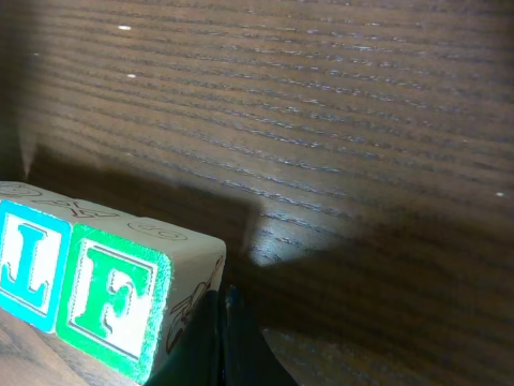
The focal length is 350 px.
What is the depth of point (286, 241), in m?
0.093
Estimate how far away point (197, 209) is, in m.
0.104
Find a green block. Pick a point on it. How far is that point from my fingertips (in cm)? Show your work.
Where the fingertips would meet: pixel (211, 319), depth ≈ 9.5 cm
Green block: pixel (119, 272), depth ≈ 7.9 cm
Forward = object depth - fingertip depth = 7.9 - 9.5 = -1.6 cm
Right of the fingertips ≈ -2.1 cm
Down from the fingertips ≈ -1.6 cm
Distance = √(forward² + right² + down²) = √((-1.6)² + (-2.1)² + (-1.6)²) = 3.1 cm
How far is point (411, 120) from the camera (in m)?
0.081
